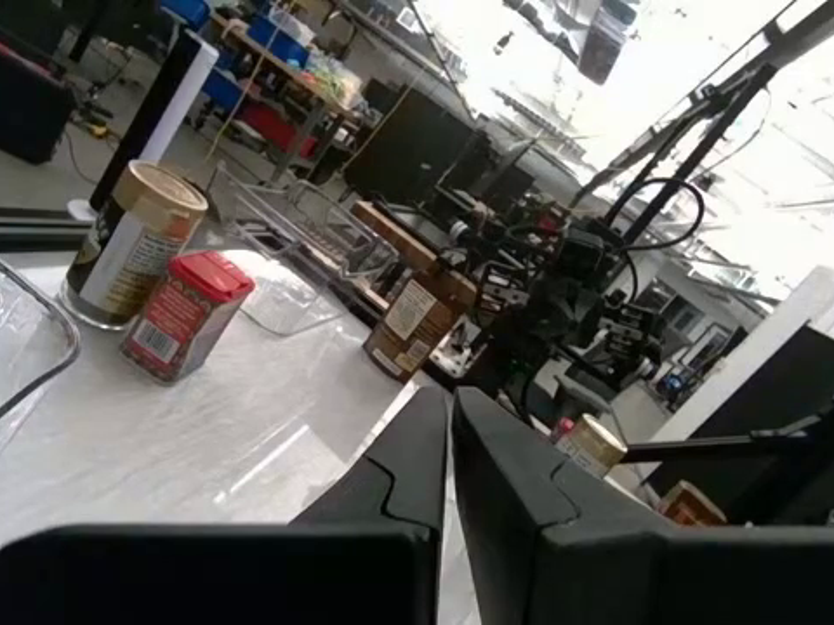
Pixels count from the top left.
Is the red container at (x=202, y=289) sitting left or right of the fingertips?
Left.
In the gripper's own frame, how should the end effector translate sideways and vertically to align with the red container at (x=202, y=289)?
Left: 142 mm and down: 53 mm.
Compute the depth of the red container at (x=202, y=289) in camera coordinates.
Approx. 369 mm.
